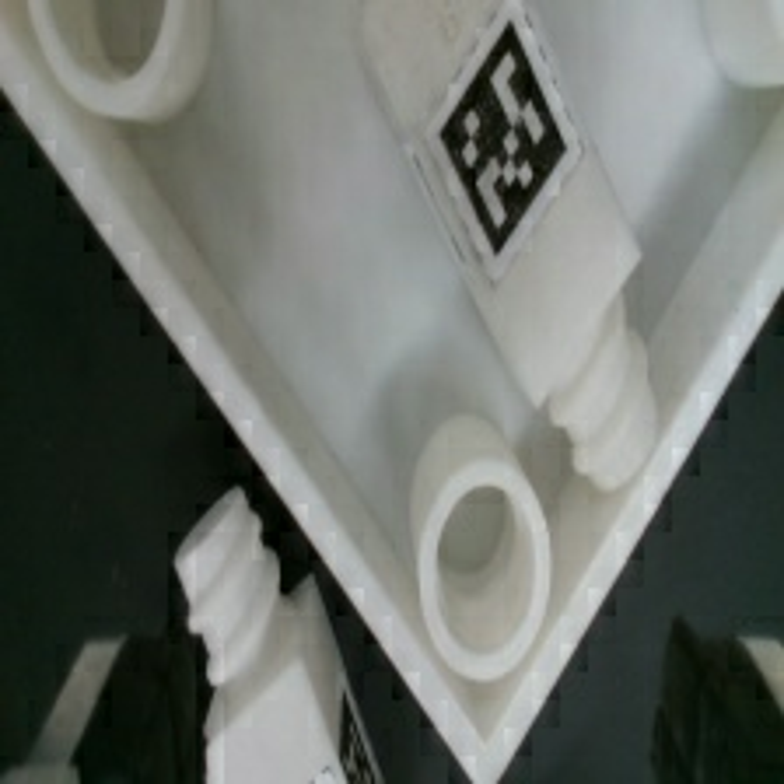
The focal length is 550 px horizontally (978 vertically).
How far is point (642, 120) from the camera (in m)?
0.155
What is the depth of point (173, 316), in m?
0.127
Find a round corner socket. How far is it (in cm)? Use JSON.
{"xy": [491, 561], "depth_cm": 16.0}
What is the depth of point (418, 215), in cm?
15.4
